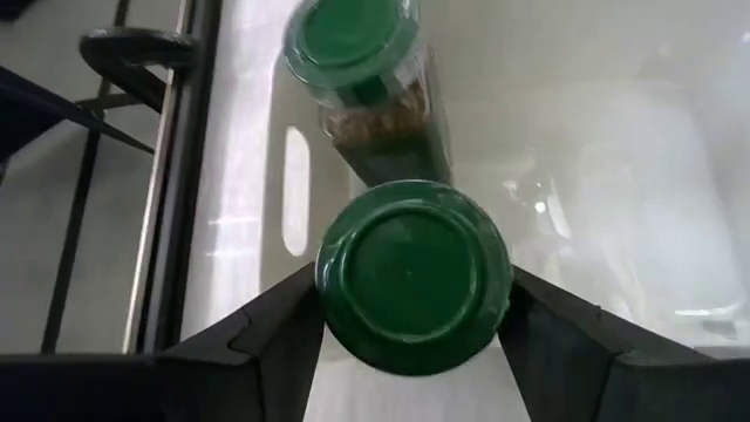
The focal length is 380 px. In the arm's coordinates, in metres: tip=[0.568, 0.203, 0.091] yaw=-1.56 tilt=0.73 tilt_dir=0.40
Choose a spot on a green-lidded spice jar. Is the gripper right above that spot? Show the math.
Green-lidded spice jar: pixel (413, 276)
Spot straight below the gripper: (413, 280)
Offset right in the image ~ 0.007 m
Offset up in the image ~ -0.003 m
Image right, in the arm's axes = (cos(yaw), sin(yaw)) = (cos(-1.56), sin(-1.56)) = (0.011, -1.000)
Image up, in the arm's axes = (-sin(yaw), cos(yaw)) = (1.000, 0.011)
Move = offset right * image right + offset up * image up = 0.007 * (0.011, -1.000) + (-0.003) * (1.000, 0.011) = (-0.003, -0.007) m
Goal = tip + move = (0.568, 0.203) + (-0.003, -0.007) = (0.565, 0.196) m
Length of the move = sqrt((-0.003)**2 + (-0.007)**2) = 0.008 m
Lined up (within 0.02 m)? 0.008 < 0.02, so yes
